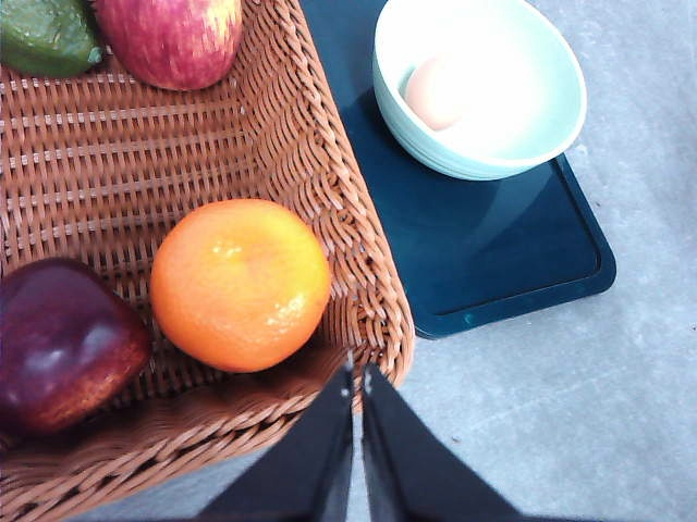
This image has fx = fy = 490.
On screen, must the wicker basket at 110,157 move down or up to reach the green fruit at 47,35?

up

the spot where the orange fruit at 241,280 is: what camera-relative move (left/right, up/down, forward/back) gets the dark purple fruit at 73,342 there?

right 5.4 centimetres; up 2.1 centimetres; forward 2.1 centimetres

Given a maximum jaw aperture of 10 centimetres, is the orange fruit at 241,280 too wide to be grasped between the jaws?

no

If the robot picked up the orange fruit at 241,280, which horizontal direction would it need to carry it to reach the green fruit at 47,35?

left

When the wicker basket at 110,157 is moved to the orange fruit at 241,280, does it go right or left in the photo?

right

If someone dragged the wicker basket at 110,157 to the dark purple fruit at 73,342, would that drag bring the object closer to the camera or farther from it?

closer

